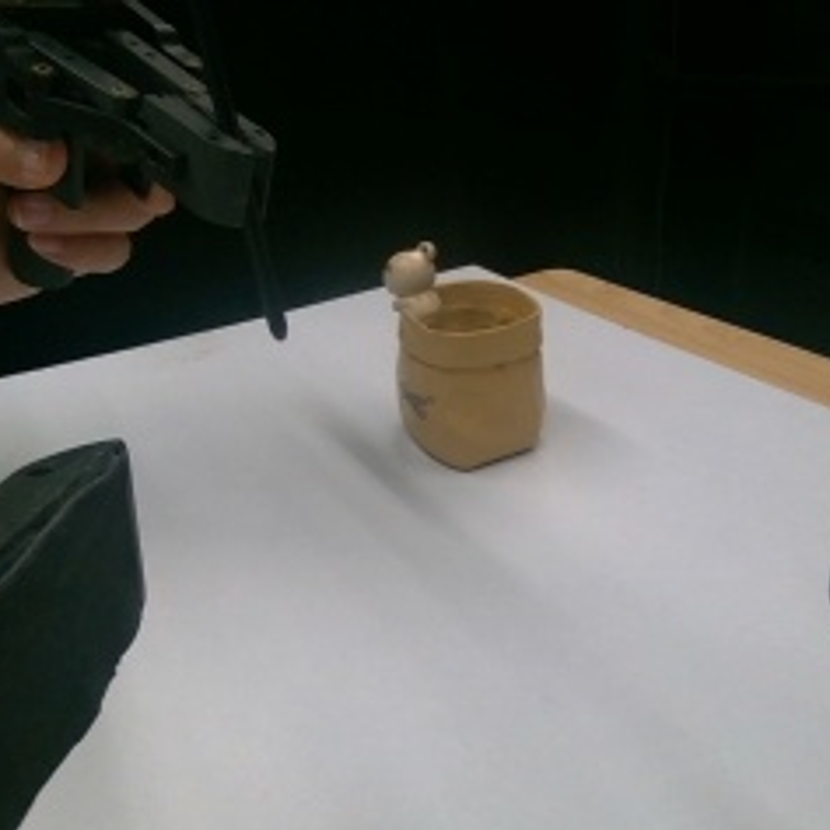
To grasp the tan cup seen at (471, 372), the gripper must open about 71 millimetres.
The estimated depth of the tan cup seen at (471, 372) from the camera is 366 millimetres.
